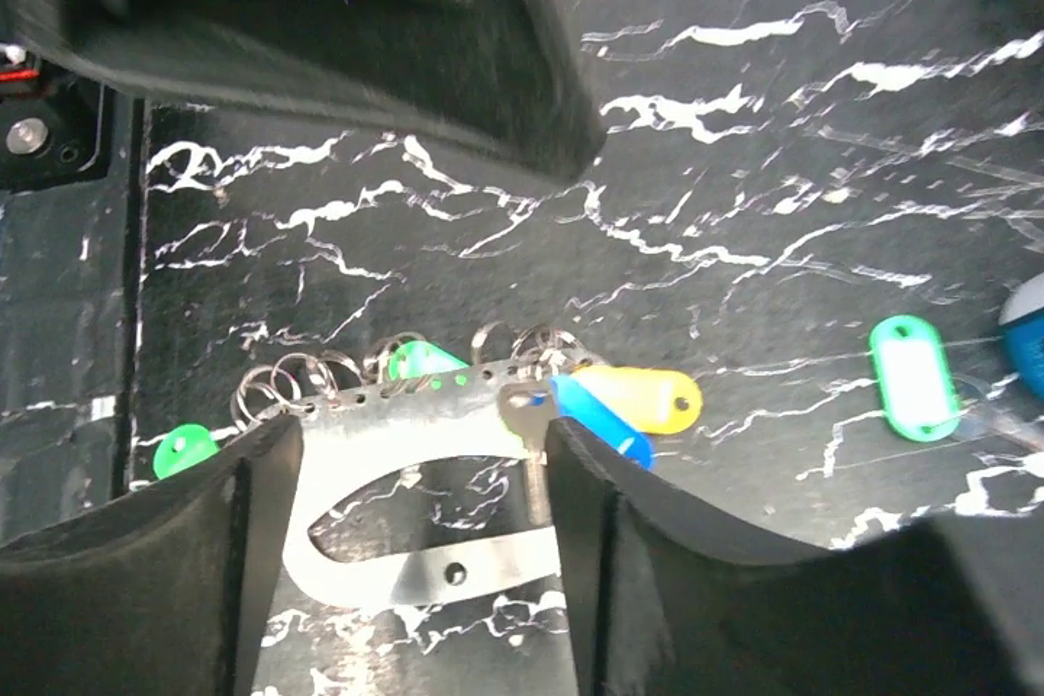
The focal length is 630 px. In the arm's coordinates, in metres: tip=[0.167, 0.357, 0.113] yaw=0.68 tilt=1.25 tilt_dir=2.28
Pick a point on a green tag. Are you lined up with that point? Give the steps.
Green tag: pixel (906, 347)
Where the gripper would land if lowered straight down: (452, 492)
Error right in the image ≈ 0.175 m
Error up in the image ≈ 0.050 m
Image right, in the arm's axes = (cos(yaw), sin(yaw)) = (cos(0.68), sin(0.68)) = (0.778, 0.629)
Image up, in the arm's axes = (-sin(yaw), cos(yaw)) = (-0.629, 0.778)
Move = error right × image right + error up × image up = 0.175 × (0.778, 0.629) + 0.050 × (-0.629, 0.778) = (0.105, 0.149) m
Goal = tip + move = (0.167, 0.357) + (0.105, 0.149) = (0.272, 0.506) m
Length of the move = √(0.105² + 0.149²) = 0.182 m
Lined up (within 0.02 m)? 0.182 ≥ 0.02, so no
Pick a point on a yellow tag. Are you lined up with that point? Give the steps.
Yellow tag: pixel (650, 398)
Where the gripper would land if lowered straight down: (452, 492)
Error right in the image ≈ 0.074 m
Error up in the image ≈ 0.029 m
Image right, in the arm's axes = (cos(yaw), sin(yaw)) = (cos(0.68), sin(0.68)) = (0.778, 0.629)
Image up, in the arm's axes = (-sin(yaw), cos(yaw)) = (-0.629, 0.778)
Move = error right × image right + error up × image up = 0.074 × (0.778, 0.629) + 0.029 × (-0.629, 0.778) = (0.039, 0.069) m
Goal = tip + move = (0.167, 0.357) + (0.039, 0.069) = (0.206, 0.426) m
Length of the move = √(0.039² + 0.069²) = 0.079 m
Lined up (within 0.02 m)? 0.079 ≥ 0.02, so no
